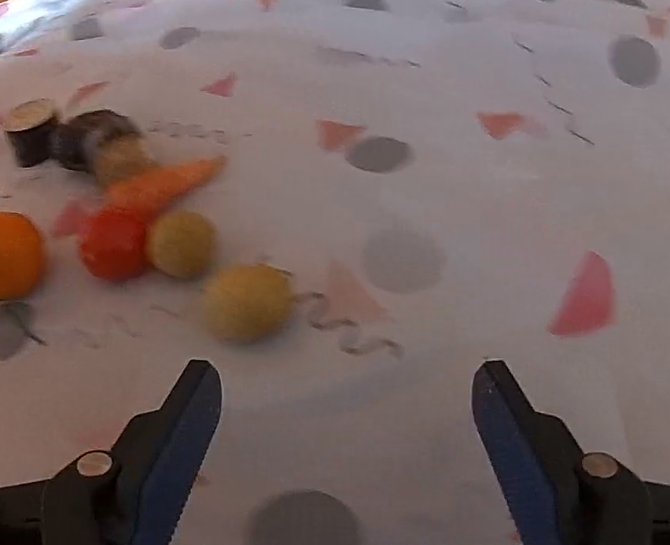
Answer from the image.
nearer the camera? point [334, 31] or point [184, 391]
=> point [184, 391]
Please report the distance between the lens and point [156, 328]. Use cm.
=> around 16.5cm
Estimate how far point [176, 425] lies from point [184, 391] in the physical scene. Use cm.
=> around 1.1cm
